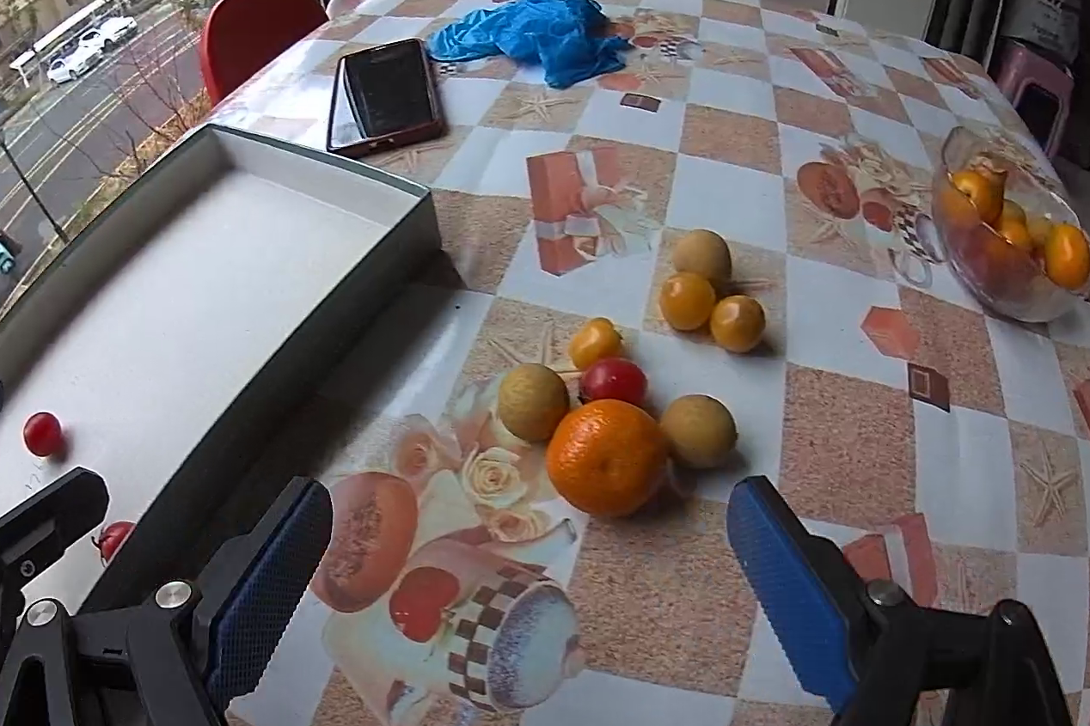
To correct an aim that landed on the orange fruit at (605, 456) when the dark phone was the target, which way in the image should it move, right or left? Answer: left
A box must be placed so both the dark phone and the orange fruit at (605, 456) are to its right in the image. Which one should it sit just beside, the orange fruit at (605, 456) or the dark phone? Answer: the dark phone
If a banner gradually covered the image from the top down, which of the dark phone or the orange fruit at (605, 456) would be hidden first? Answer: the dark phone
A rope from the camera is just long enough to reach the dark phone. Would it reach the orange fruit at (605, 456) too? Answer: yes
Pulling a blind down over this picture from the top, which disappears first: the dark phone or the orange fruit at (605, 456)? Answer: the dark phone
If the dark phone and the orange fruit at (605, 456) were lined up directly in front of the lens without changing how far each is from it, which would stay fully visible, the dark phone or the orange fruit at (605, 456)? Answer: the orange fruit
